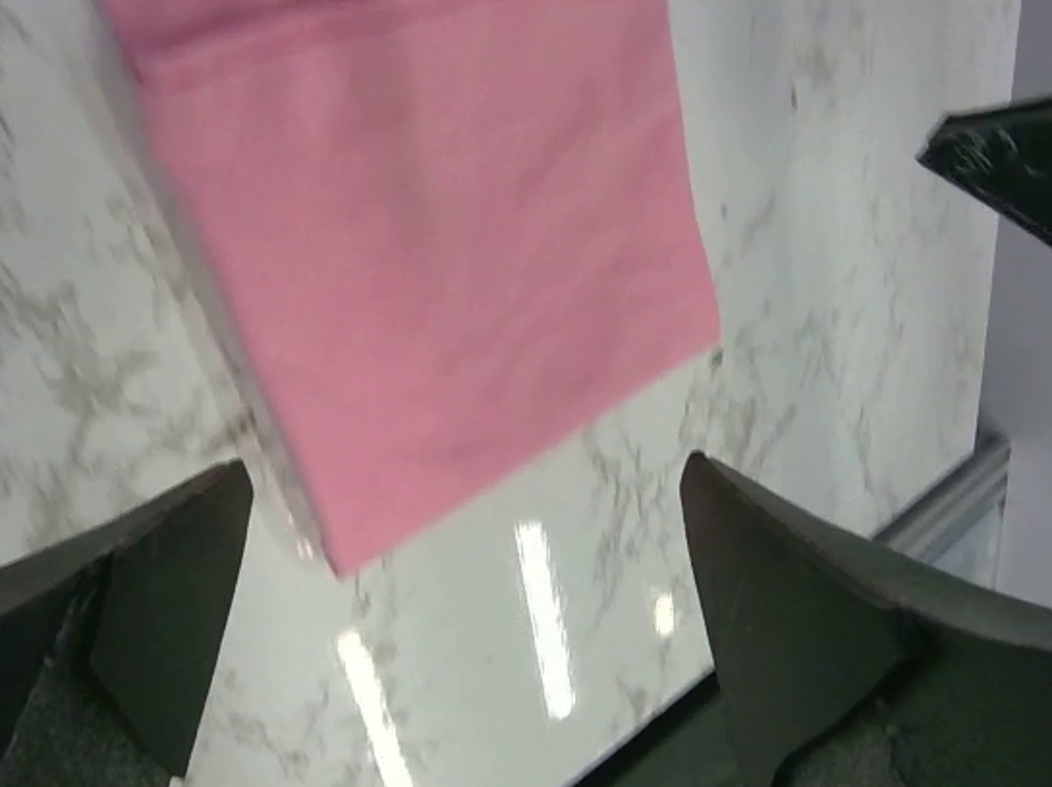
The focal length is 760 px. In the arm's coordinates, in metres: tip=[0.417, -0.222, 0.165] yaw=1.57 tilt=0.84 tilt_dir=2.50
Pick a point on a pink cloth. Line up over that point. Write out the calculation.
Pink cloth: pixel (414, 120)
Where the gripper would land: (231, 349)
Error right in the picture ~ 0.072 m
Error up in the picture ~ 0.081 m
Picture right, in the arm's axes = (cos(yaw), sin(yaw)) = (cos(1.57), sin(1.57)) = (0.001, 1.000)
Picture up, in the arm's axes = (-sin(yaw), cos(yaw)) = (-1.000, 0.001)
Move = error right * picture right + error up * picture up = 0.072 * (0.001, 1.000) + 0.081 * (-1.000, 0.001) = (-0.081, 0.072) m
New position = tip + move = (0.417, -0.222) + (-0.081, 0.072) = (0.336, -0.150) m
Length of the move = sqrt((-0.081)**2 + 0.072**2) = 0.108 m
Lined up already (within 0.02 m)? 0.108 >= 0.02, so no
